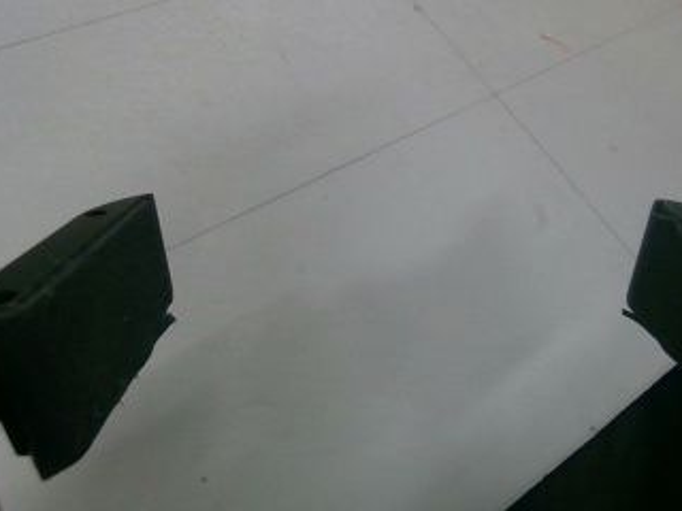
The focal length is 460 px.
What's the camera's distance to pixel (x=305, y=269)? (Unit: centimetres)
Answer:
Roughly 13.6 cm.
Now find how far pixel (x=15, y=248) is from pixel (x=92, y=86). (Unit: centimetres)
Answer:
Roughly 5.9 cm.
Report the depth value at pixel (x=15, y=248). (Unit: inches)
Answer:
Roughly 5.2 in.
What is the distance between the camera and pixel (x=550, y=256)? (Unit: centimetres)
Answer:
Roughly 14.3 cm.
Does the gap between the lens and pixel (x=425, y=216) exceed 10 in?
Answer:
No.
